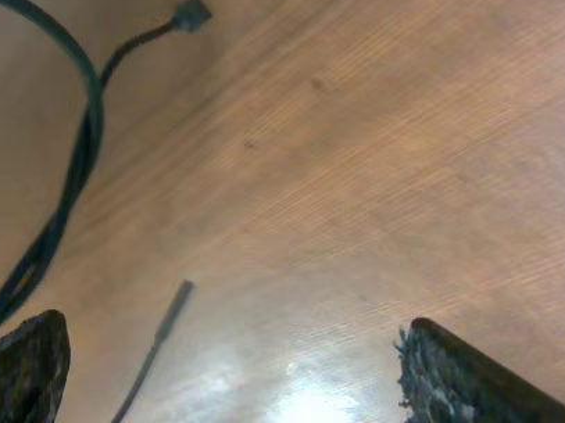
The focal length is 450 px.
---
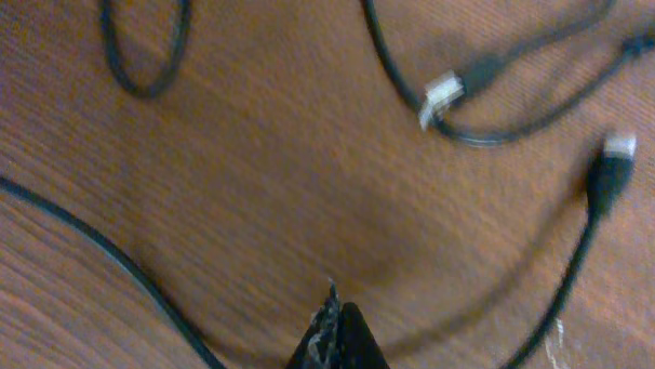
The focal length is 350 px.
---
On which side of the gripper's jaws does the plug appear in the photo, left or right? Right
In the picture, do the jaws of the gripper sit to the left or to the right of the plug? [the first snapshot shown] Right
